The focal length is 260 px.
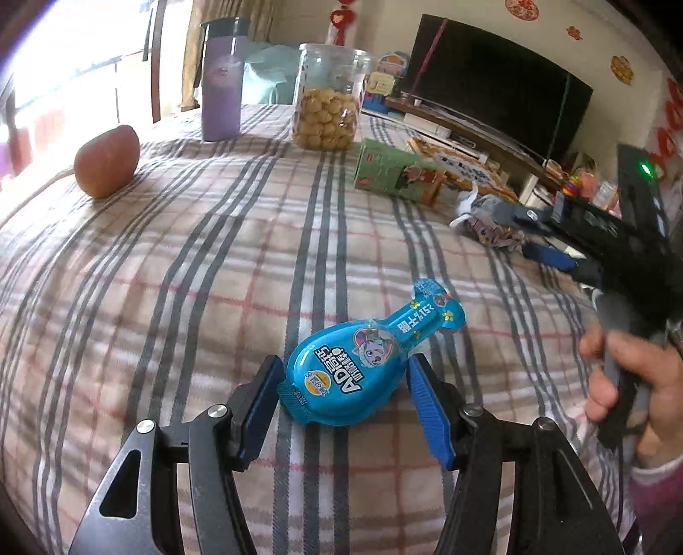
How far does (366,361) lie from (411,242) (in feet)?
0.420

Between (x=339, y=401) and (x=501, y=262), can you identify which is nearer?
(x=339, y=401)

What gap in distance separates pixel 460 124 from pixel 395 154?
1587 mm

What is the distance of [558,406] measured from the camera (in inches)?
5.04

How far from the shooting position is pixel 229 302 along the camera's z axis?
0.135 metres

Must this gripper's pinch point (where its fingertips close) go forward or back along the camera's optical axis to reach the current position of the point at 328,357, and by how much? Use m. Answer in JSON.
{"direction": "back", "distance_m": 0.023}

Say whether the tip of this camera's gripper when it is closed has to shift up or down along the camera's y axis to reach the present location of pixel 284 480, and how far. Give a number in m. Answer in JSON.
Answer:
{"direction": "down", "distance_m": 0.046}

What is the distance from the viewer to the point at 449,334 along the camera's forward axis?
0.500ft

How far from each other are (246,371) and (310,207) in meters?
0.151

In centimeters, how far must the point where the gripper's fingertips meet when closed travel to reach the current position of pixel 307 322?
2.9

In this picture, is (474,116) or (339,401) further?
(474,116)

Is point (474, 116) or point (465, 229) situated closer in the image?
point (465, 229)

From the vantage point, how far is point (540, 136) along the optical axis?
1080mm

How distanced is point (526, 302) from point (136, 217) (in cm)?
34.5

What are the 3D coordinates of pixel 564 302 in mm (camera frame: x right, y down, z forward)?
(218, 9, 194)

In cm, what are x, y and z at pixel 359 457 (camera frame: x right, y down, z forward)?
(0.6, 7.5, 10.3)

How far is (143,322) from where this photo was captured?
0.378 feet

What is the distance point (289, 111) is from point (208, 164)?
318 millimetres

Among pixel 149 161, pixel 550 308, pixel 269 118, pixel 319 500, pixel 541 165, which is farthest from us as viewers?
pixel 541 165

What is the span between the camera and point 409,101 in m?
1.407

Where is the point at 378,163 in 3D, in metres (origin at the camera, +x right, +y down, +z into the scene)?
(0.032, -0.126, 0.232)

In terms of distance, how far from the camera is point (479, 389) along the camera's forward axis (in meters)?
0.132

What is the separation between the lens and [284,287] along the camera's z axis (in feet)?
0.496

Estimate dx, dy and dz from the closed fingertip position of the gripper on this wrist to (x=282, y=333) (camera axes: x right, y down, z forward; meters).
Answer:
(-0.032, -0.014, 0.001)

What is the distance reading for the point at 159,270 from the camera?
136 mm

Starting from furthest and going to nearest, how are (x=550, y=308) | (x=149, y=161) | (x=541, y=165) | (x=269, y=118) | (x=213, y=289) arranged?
(x=541, y=165)
(x=269, y=118)
(x=149, y=161)
(x=550, y=308)
(x=213, y=289)

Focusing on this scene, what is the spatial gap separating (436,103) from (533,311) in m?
1.807
